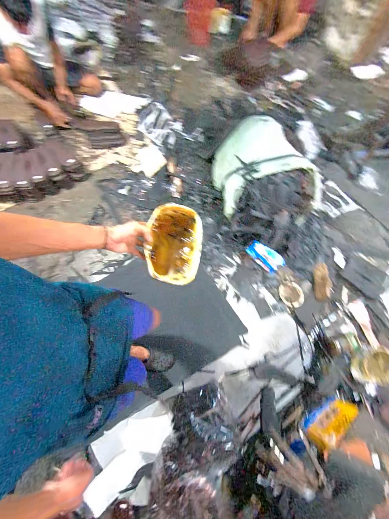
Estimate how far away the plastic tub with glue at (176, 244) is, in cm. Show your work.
Endpoints: (173, 203), (173, 285)
Physical size ~ 22.3 cm
Apparent size = 285 - 203 = 82 px
Focal length ~ 220 px
Distance = focal length * physical size / apparent size = 220 * 22.3 / 82 = 59.8 cm
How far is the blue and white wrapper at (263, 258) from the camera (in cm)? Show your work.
Endpoints: (252, 242), (283, 266)
Physical size ~ 24.8 cm
Apparent size = sqrt((283 - 252)**2 + (266 - 242)**2) = 39 px
Distance = focal length * physical size / apparent size = 220 * 24.8 / 39 = 139.9 cm
